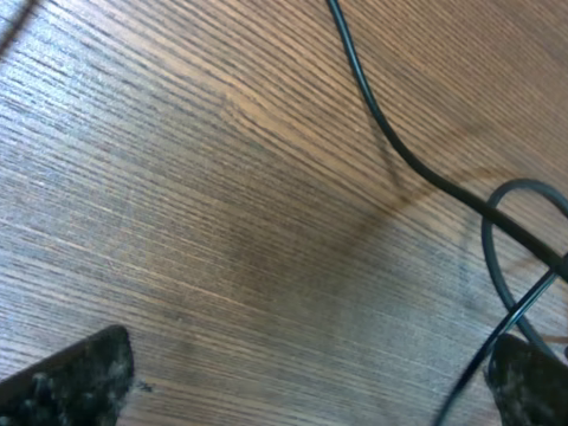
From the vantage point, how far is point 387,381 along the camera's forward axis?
163 millimetres

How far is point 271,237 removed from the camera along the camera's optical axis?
144mm

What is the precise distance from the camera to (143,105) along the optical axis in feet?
0.423

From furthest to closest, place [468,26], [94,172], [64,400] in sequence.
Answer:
[468,26] > [94,172] > [64,400]

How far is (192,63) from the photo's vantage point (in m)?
0.131

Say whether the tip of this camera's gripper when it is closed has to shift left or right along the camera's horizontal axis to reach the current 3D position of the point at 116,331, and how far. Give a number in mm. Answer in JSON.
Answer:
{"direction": "left", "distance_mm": 46}

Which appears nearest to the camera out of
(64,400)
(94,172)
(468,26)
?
(64,400)

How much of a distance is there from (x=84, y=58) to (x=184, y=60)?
0.096ft

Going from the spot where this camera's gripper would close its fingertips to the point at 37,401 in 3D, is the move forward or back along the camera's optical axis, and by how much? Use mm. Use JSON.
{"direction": "back", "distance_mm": 27}

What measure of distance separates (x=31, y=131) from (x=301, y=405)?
5.36 inches

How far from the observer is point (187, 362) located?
0.467 ft

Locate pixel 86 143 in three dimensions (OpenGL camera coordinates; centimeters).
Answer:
(-6.2, 2.2, -12.7)

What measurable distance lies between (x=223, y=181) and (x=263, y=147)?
0.74 inches

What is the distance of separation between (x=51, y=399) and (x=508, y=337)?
0.094 meters

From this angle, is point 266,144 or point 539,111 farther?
point 539,111

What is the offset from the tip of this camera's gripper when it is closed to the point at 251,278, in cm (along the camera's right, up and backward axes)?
(-1.9, 1.0, -4.9)

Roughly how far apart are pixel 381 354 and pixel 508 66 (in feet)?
0.447

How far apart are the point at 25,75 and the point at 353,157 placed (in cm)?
10.9

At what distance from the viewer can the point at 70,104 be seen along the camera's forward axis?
124 millimetres

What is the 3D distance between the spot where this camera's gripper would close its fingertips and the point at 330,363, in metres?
0.068

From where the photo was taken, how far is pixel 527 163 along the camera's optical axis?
0.167m

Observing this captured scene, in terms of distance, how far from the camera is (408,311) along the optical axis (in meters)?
0.161

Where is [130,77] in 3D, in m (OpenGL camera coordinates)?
(-0.049, 0.043, -0.127)

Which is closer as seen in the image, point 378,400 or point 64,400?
point 64,400

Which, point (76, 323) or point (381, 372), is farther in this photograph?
point (381, 372)

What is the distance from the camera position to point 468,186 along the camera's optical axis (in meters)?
0.161

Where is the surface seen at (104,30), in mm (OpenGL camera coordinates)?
(-56, 57, -124)
